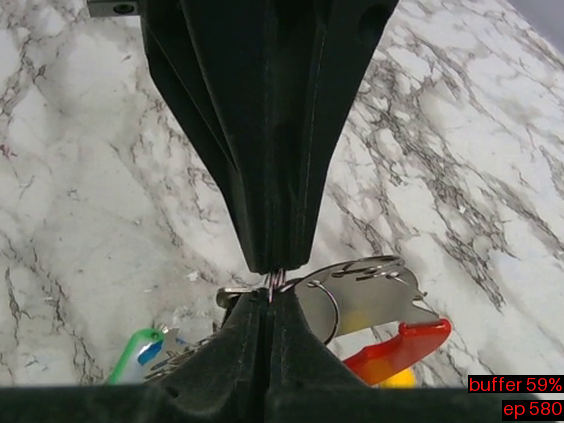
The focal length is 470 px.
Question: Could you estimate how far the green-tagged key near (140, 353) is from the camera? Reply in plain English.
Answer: The scene depth at the green-tagged key near (140, 353) is 9.7 inches.

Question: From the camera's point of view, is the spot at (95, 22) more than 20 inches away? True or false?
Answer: False

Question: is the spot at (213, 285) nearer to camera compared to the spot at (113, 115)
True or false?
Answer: True

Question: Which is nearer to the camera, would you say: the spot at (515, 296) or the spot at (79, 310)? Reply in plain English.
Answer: The nearer to the camera, of the spot at (515, 296) and the spot at (79, 310), is the spot at (79, 310).

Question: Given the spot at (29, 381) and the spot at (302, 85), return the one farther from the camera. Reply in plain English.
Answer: In this photo, of the spot at (29, 381) and the spot at (302, 85), the more distant one is the spot at (29, 381).

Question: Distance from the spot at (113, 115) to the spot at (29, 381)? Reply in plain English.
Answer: The straight-line distance between the spot at (29, 381) and the spot at (113, 115) is 8.0 inches.

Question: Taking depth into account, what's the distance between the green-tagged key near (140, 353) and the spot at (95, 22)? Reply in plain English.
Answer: The vector from the green-tagged key near (140, 353) to the spot at (95, 22) has a length of 12.4 inches.

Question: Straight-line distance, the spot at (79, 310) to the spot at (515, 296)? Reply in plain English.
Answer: A straight line from the spot at (79, 310) to the spot at (515, 296) would be 11.4 inches long.

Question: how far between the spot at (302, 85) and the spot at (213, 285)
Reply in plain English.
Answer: The vector from the spot at (302, 85) to the spot at (213, 285) has a length of 7.4 inches.

